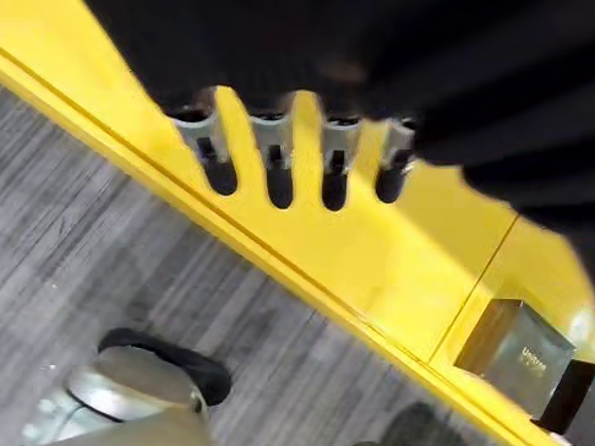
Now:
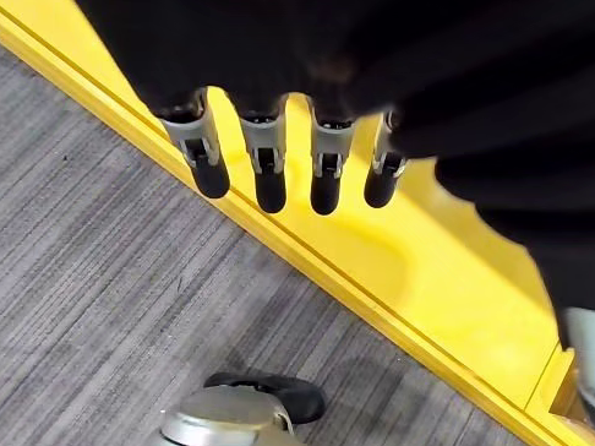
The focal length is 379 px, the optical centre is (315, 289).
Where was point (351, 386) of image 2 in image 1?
[270, 338]
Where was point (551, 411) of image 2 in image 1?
[456, 365]
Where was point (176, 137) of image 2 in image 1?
on the gripper
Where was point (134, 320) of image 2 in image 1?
[9, 268]
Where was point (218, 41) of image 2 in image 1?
on the gripper
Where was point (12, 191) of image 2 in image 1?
out of view
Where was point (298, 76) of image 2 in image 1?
on the gripper
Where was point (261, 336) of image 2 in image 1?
[164, 285]
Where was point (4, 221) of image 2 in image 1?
out of view
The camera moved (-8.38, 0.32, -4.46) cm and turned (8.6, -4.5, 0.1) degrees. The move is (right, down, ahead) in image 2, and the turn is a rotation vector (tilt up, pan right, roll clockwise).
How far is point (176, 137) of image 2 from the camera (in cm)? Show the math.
Same point in image 1: it moves with the camera, so can't triangulate
Estimated depth ≈ 12.9 cm
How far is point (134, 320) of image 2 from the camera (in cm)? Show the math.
Same point in image 1: (9, 268)
Lens distortion: small
Corrected for the turn = (9, 268) rotated by (-8.6, 4.5, -0.1) degrees = (55, 325)
Parallax in x = 55 − 134 = -79 px
Pixels from centre = 55 − 315 = -260 px
Depth = (focal length × move right − pixels from centre × move ahead) ÷ parallax = (379 × (-8.38) − (-260) × (-4.46)) ÷ (-79) = (-3176.02 − 1159.6) ÷ (-79) = -4335.62 ÷ (-79) = 54.9 cm
